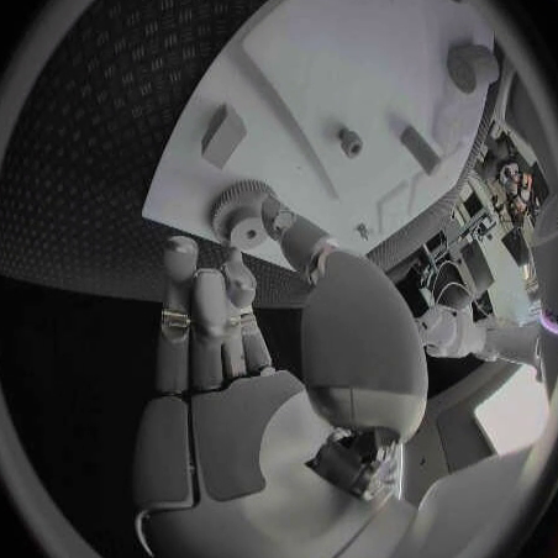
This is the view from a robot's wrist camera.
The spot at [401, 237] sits 0.377 m from the camera.
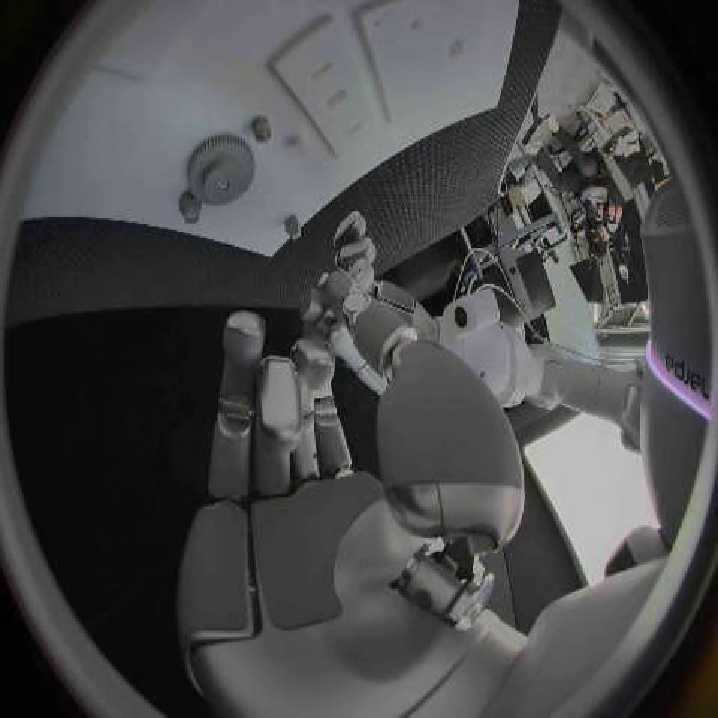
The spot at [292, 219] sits 0.239 m from the camera.
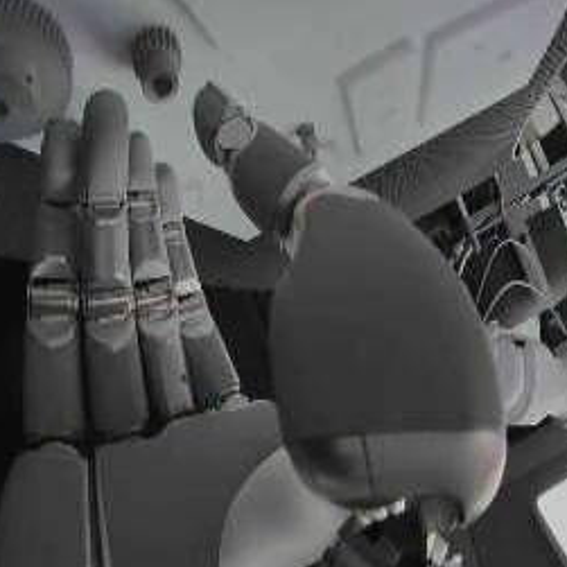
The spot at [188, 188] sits 0.227 m from the camera.
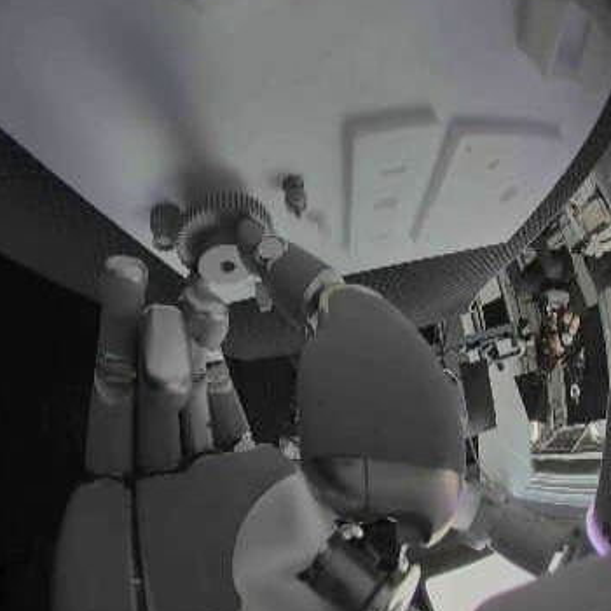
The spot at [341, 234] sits 0.199 m from the camera.
